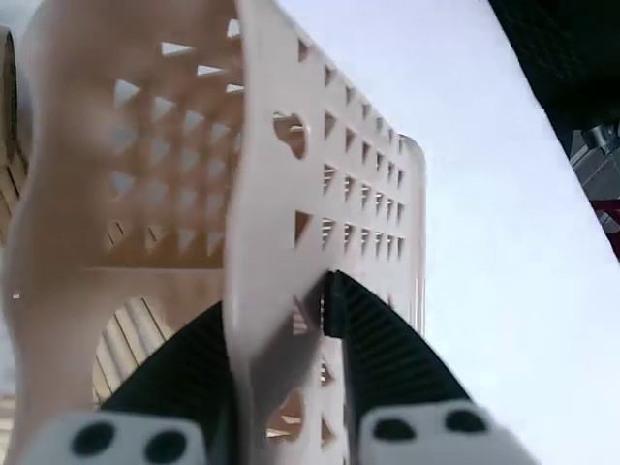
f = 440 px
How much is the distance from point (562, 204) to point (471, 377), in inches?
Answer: 6.2 inches.
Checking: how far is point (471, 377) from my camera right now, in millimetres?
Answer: 300 millimetres.
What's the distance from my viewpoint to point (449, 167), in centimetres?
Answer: 30.9 centimetres.
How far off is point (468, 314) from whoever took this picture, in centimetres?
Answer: 30.4 centimetres.
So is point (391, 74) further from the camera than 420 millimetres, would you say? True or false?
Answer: False.
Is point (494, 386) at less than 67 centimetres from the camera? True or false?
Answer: True.
